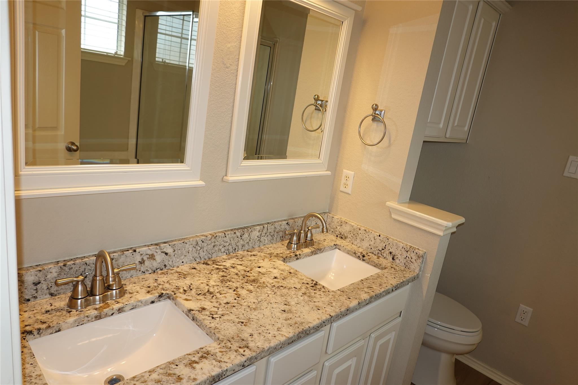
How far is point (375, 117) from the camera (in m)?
1.798
